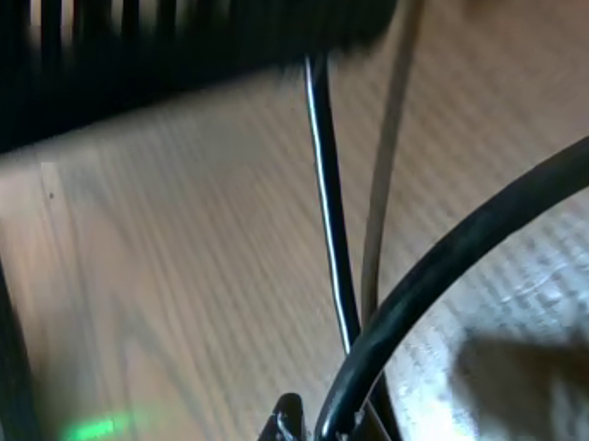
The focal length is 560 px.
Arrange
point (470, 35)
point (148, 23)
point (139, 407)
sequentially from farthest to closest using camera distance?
point (139, 407) > point (470, 35) > point (148, 23)

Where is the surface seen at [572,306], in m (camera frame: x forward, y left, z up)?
(0.084, -0.043, -0.013)

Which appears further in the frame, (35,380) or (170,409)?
(35,380)

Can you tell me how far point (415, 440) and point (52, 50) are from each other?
94mm

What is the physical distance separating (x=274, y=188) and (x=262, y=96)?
2.5 centimetres

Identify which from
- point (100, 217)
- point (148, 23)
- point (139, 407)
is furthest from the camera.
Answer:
point (100, 217)

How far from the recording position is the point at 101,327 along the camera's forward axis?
0.253m

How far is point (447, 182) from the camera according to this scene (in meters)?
0.102

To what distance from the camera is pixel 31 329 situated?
1.169 ft

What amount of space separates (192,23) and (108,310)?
0.634 ft

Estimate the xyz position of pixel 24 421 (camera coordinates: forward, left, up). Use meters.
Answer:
(0.347, 0.170, -0.127)

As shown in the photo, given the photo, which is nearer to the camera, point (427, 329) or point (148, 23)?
point (148, 23)

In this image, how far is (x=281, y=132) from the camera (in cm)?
14.3

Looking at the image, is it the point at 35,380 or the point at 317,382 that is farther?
the point at 35,380

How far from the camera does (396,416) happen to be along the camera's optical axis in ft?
0.371

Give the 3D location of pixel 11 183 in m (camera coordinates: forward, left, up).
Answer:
(0.390, 0.195, 0.025)

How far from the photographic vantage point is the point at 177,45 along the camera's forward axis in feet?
0.257

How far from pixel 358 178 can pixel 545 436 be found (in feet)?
0.202

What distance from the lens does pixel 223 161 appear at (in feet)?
0.543

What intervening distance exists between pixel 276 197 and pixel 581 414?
87 millimetres

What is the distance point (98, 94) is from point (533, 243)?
0.070m

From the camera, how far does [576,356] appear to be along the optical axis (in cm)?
8.4

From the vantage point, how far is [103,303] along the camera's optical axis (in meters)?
0.252
